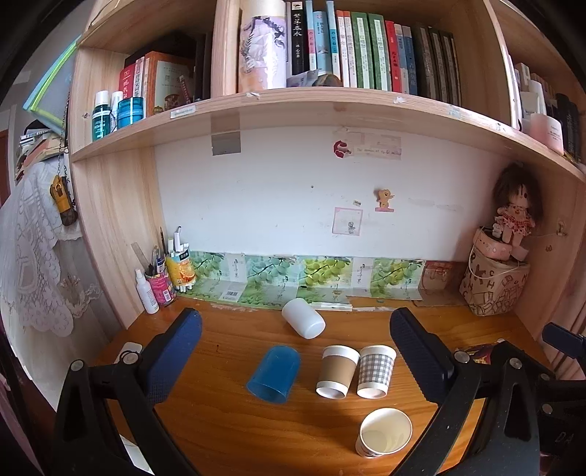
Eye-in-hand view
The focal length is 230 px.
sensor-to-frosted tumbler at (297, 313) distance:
0.477 metres
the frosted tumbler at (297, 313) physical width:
0.062 metres
